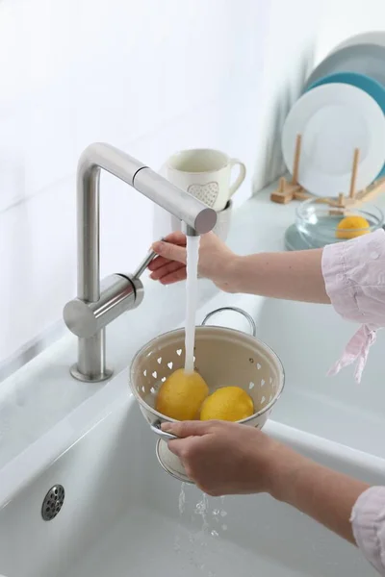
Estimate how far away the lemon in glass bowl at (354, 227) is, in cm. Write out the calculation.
Endpoints: (335, 233), (369, 222)
Physical size ~ 6.1 cm
Apparent size = sqrt((369 - 335)**2 + (233 - 222)**2) = 36 px
Focal length ~ 770 px
Depth = focal length * physical size / apparent size = 770 * 6.1 / 36 = 130.5 cm
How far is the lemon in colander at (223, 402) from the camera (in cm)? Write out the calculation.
Endpoints: (201, 407), (254, 406)
Physical size ~ 5.3 cm
Apparent size = sqrt((254 - 201)**2 + (407 - 406)**2) = 53 px
Depth = focal length * physical size / apparent size = 770 * 5.3 / 53 = 77.0 cm
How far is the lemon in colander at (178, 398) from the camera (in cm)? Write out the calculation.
Endpoints: (194, 370), (175, 420)
Physical size ~ 5.4 cm
Apparent size = sqrt((194 - 175)**2 + (420 - 370)**2) = 53 px
Depth = focal length * physical size / apparent size = 770 * 5.4 / 53 = 78.5 cm
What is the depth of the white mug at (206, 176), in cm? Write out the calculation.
Endpoints: (171, 156), (233, 195)
Physical size ~ 11.2 cm
Apparent size = sqrt((233 - 171)**2 + (195 - 156)**2) = 73 px
Depth = focal length * physical size / apparent size = 770 * 11.2 / 73 = 118.1 cm
